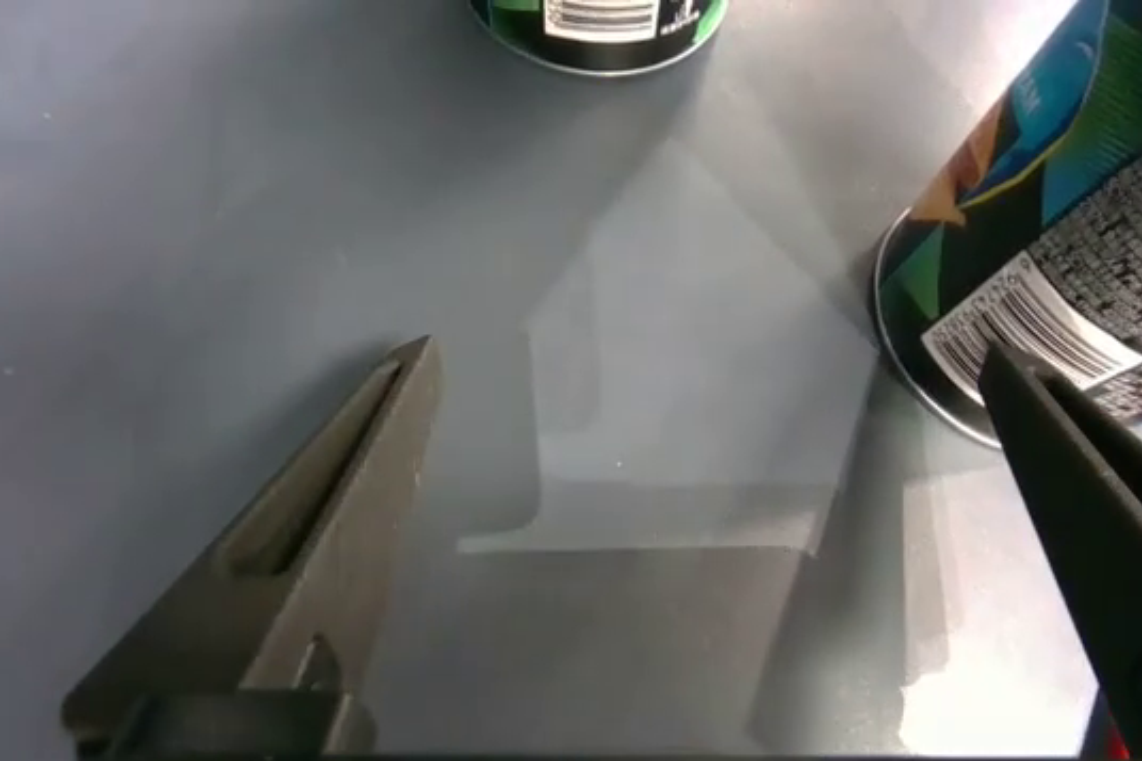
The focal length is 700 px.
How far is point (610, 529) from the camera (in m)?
0.131
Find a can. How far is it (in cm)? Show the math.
Location: (601, 39)
Opposite edges: (497, 38), (708, 38)
Apparent span = 708 - 497 = 211 px
True span ≈ 5.0 cm
Distance from the camera = focal length · true span / apparent span = 700 · 5.0 / 211 = 16.6 cm
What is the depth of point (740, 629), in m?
0.127
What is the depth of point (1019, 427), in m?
0.112
